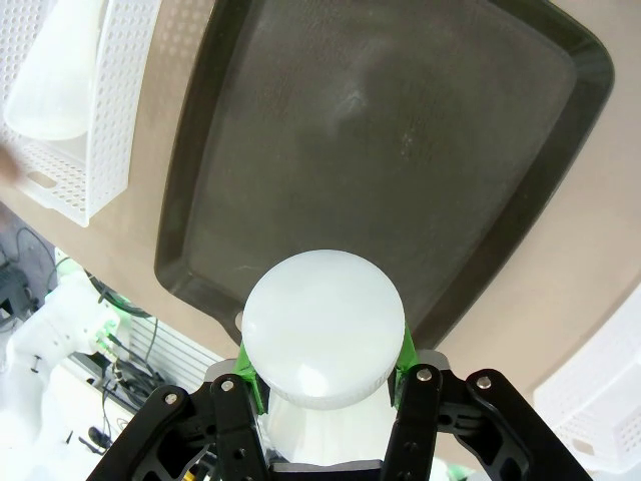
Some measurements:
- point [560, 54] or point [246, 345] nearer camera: point [246, 345]
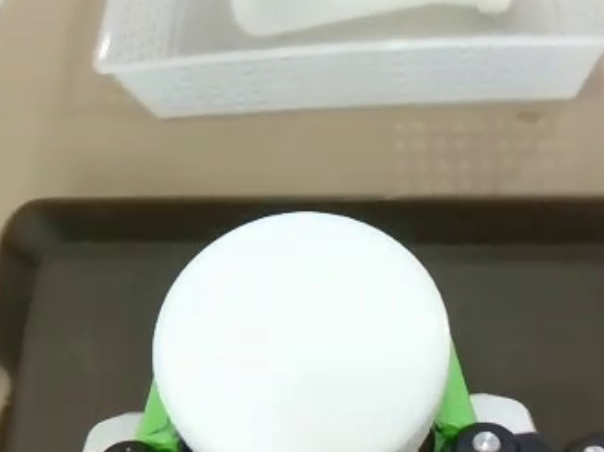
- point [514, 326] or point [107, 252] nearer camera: point [514, 326]
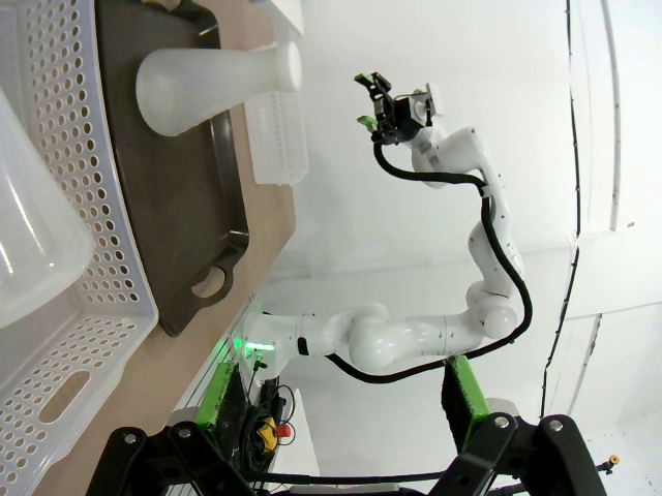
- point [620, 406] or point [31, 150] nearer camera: point [31, 150]
